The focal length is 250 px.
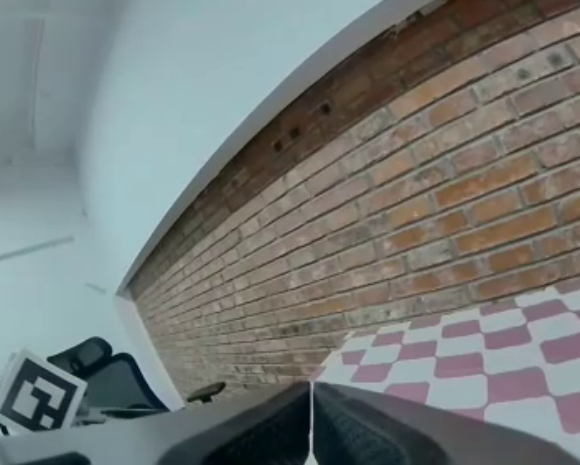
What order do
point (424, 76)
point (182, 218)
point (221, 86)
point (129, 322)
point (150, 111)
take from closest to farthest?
1. point (424, 76)
2. point (221, 86)
3. point (150, 111)
4. point (182, 218)
5. point (129, 322)

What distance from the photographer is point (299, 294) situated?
83.4 cm

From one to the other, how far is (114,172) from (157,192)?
684 millimetres

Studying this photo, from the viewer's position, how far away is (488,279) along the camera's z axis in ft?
1.522

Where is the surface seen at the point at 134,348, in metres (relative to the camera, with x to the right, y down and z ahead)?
(-1.557, 1.105, 2.103)

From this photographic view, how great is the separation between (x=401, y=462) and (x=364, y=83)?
0.702m

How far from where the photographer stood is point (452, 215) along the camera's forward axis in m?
0.501

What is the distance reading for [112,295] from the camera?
2178 millimetres

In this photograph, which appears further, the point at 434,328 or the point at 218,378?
the point at 218,378

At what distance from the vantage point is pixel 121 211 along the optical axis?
1.479m

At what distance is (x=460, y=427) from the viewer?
50 mm

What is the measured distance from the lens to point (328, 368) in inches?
21.73

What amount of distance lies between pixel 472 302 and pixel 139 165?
57.70 inches

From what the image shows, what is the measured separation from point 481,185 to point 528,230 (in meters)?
0.140

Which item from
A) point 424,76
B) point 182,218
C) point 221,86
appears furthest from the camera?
point 182,218

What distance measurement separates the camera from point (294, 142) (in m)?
0.735

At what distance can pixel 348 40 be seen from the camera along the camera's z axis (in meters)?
0.482

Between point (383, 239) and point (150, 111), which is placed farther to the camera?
point (150, 111)

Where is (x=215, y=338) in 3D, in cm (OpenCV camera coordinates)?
(-42.6, 58.4, 129.1)

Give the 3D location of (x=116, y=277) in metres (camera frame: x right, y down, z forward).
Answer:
(-1.530, 0.366, 1.944)

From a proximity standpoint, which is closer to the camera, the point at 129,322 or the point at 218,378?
the point at 218,378

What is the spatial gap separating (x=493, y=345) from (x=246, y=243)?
833 mm

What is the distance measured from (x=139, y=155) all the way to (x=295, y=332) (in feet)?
3.686
